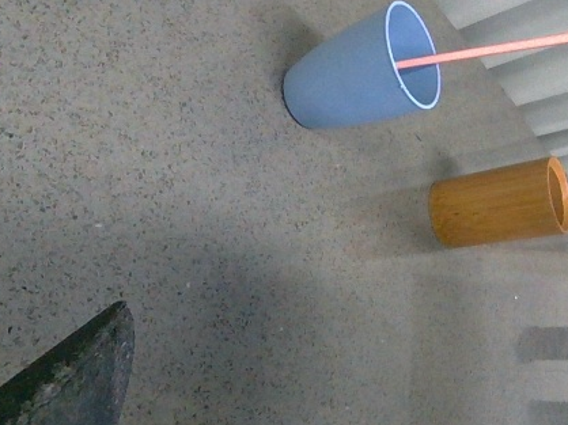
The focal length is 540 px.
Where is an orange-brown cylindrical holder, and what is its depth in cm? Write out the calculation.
Pixel: (521, 201)
Opposite edges: (494, 170), (506, 239)
Size in pixels = sqrt((506 - 494)**2 + (239 - 170)**2) = 70 px
Real size ~ 7.1 cm
Distance = focal length * real size / size in pixels = 540 * 7.1 / 70 = 54.8 cm
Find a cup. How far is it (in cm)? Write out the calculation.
Pixel: (347, 83)
Opposite edges: (283, 85), (434, 50)
Size in pixels = sqrt((434 - 283)**2 + (85 - 50)**2) = 155 px
Real size ~ 11.7 cm
Distance = focal length * real size / size in pixels = 540 * 11.7 / 155 = 40.8 cm
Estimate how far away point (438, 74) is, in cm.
41.0
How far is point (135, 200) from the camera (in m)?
0.302
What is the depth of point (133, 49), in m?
0.320
